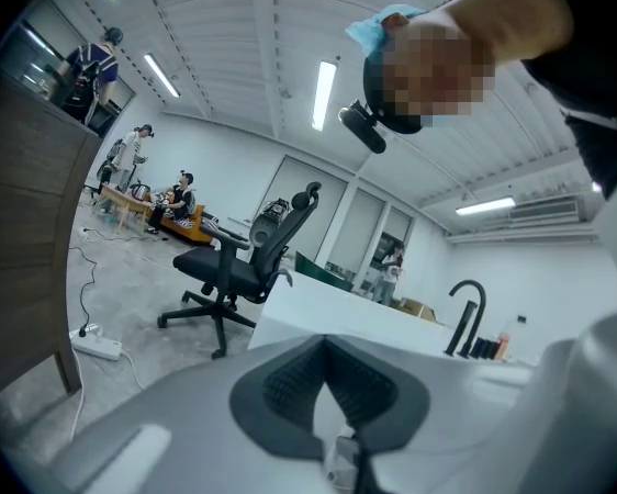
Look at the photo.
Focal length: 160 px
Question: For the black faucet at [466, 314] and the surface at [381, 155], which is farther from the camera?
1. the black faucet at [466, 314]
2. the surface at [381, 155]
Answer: 2

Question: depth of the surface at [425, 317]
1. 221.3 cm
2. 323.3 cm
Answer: 1

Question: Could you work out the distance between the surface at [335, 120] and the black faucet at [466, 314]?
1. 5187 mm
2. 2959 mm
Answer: 2

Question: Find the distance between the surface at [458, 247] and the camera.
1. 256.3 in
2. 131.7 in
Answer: 2

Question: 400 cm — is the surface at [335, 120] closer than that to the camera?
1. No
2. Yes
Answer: 2

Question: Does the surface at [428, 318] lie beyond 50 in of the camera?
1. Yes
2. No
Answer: 1

